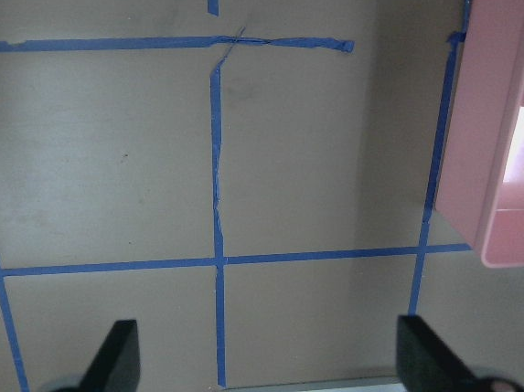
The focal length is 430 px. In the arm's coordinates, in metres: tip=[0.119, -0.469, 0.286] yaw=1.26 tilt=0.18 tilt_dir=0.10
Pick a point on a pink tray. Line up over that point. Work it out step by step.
Pink tray: pixel (480, 197)
Spot straight below the gripper: (224, 151)
Error right in the picture ≈ 0.234 m
Error up in the picture ≈ -0.035 m
Picture right, in the arm's axes = (cos(yaw), sin(yaw)) = (cos(1.26), sin(1.26)) = (0.306, 0.952)
Picture up, in the arm's axes = (-sin(yaw), cos(yaw)) = (-0.952, 0.306)
Move = error right · picture right + error up · picture up = 0.234 · (0.306, 0.952) + (-0.035) · (-0.952, 0.306) = (0.105, 0.212) m
New position = tip + move = (0.119, -0.469) + (0.105, 0.212) = (0.224, -0.257) m
Distance to move = √(0.105² + 0.212²) = 0.237 m
Lined up to begin with (within 0.02 m)? 0.237 ≥ 0.02, so no
